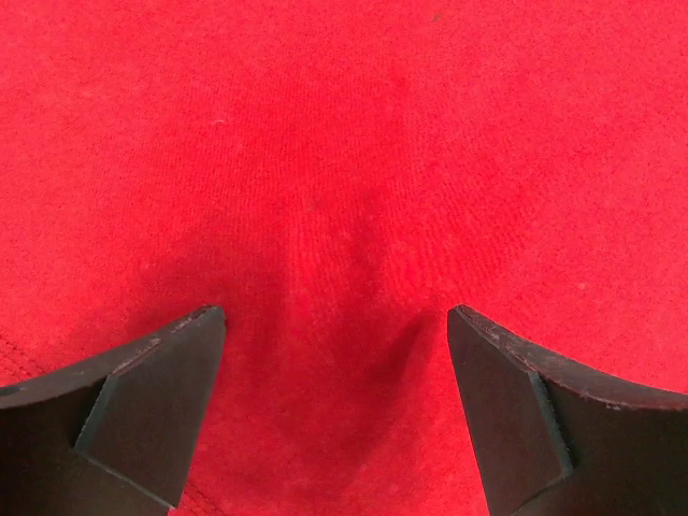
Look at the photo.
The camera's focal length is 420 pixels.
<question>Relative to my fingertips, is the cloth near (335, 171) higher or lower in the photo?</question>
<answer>Higher.</answer>
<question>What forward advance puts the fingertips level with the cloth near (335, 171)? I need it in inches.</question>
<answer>1.7 in.</answer>
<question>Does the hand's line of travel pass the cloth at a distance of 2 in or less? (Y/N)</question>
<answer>Y.</answer>
